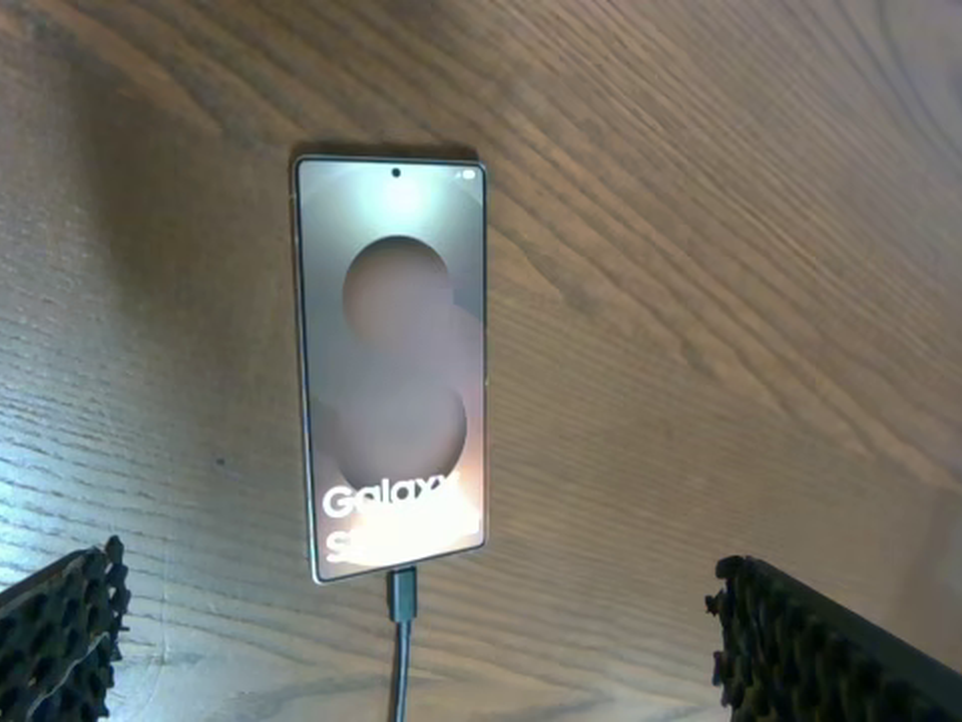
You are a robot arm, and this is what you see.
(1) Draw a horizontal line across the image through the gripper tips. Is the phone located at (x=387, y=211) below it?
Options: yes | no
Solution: no
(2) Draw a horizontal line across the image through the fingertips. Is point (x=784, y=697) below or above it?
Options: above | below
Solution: below
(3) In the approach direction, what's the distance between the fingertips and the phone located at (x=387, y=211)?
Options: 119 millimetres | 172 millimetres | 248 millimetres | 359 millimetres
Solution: 172 millimetres
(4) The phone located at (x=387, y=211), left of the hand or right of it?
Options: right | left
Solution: left
